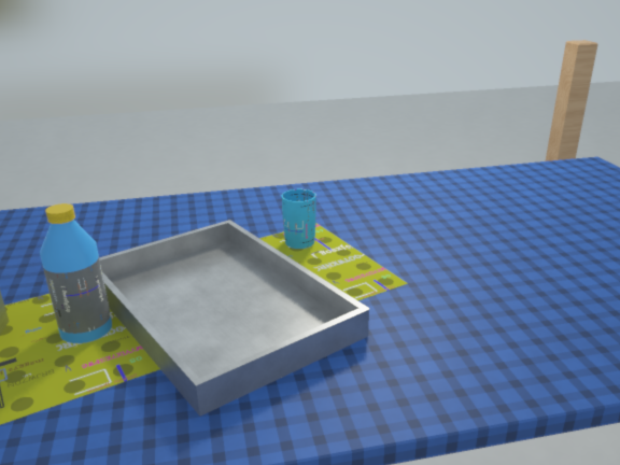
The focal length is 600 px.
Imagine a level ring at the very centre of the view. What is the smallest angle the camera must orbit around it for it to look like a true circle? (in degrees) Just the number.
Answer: 65
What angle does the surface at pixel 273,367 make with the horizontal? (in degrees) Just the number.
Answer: 90
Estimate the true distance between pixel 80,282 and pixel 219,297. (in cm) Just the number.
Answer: 18.6
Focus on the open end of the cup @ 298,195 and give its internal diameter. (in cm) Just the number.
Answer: 5.1
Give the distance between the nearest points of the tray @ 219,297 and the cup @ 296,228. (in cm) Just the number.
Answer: 6.2
